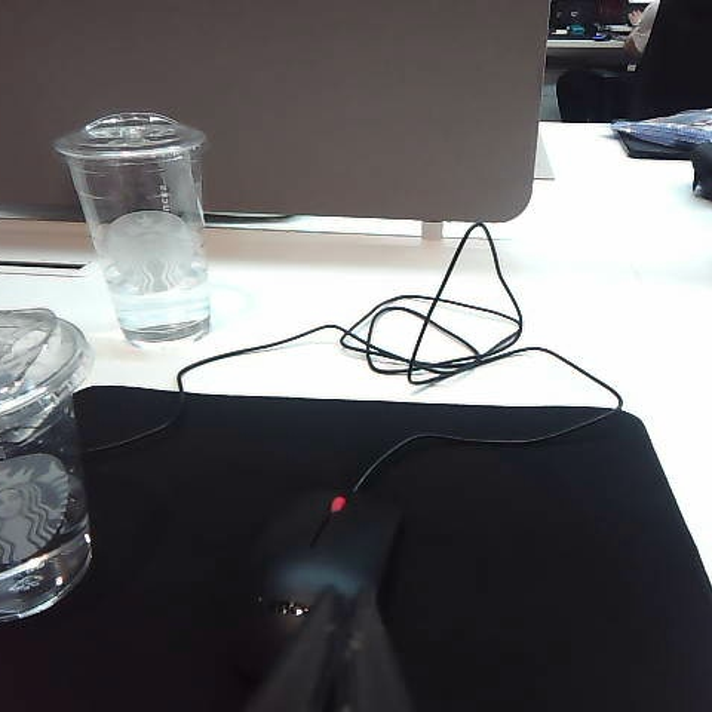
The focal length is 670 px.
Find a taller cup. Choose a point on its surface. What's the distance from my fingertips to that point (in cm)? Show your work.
Where the fingertips would meet: pixel (350, 616), depth ≈ 9.6 cm
Taller cup: pixel (132, 162), depth ≈ 42.6 cm
Forward = object depth − fingertip depth = 42.6 − 9.6 = 33.0 cm
Right of the fingertips ≈ -16.7 cm
Down from the fingertips ≈ -15.7 cm
Total distance = √(forward² + right² + down²) = √(33.0² + (-16.7)² + (-15.7)²) = 40.2 cm
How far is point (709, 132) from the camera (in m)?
1.02
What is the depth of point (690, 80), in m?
2.63
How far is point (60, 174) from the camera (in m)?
0.74
